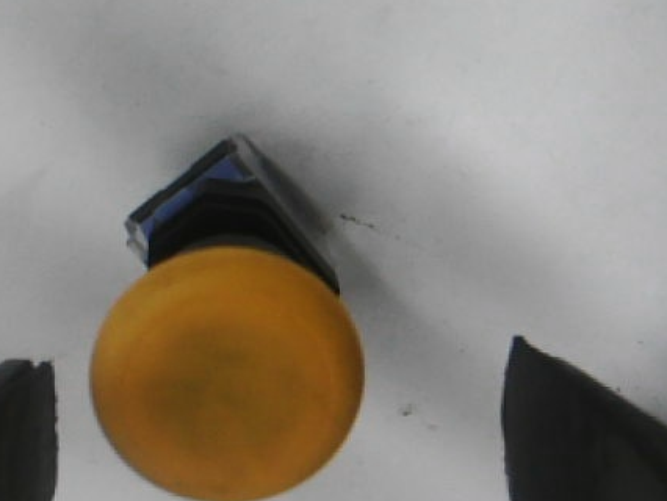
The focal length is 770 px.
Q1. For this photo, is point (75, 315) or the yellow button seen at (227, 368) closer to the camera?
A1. I'd say the yellow button seen at (227, 368).

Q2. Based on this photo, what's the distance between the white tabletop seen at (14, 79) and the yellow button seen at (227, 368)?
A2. About 9.5cm, straight-line.

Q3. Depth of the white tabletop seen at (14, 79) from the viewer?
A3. 16.1cm.

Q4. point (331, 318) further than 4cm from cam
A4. yes

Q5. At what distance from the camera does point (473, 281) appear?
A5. Roughly 18.8cm.

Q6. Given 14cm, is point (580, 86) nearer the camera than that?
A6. no

